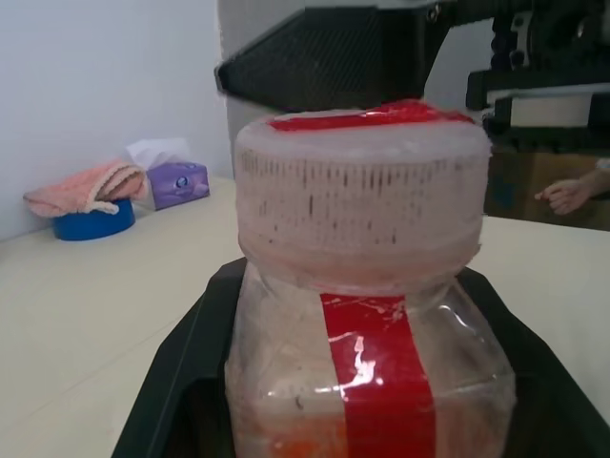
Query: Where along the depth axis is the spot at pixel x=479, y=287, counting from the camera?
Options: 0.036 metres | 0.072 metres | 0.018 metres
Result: 0.072 metres
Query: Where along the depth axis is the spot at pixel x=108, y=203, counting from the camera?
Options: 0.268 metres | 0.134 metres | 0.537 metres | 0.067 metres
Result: 0.537 metres
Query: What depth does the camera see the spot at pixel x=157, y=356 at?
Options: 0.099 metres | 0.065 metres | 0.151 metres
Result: 0.065 metres
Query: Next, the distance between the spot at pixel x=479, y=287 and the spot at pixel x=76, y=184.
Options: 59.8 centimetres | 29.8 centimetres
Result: 59.8 centimetres
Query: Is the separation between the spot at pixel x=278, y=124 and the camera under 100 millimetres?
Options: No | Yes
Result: Yes
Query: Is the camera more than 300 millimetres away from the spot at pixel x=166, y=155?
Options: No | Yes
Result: Yes
